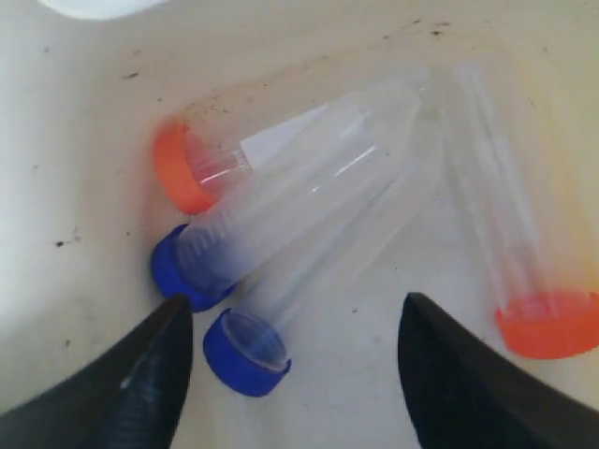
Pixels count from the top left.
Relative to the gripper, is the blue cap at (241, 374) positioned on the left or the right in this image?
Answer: Left.
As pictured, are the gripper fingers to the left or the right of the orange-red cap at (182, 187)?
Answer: Right.
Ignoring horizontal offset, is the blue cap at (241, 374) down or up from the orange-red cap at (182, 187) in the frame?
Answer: Down.
